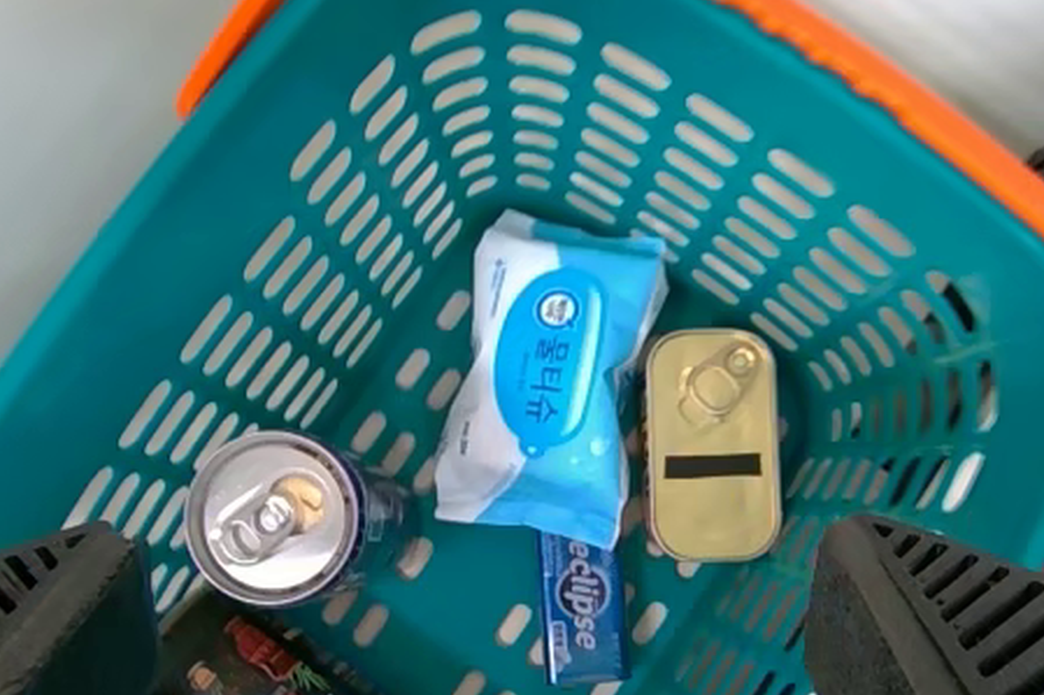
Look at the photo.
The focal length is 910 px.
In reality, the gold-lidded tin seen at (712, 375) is 57mm wide.
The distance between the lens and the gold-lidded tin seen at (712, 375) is 397mm.
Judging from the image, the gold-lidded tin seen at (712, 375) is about 101mm long.
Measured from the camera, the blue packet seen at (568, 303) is 390mm away.
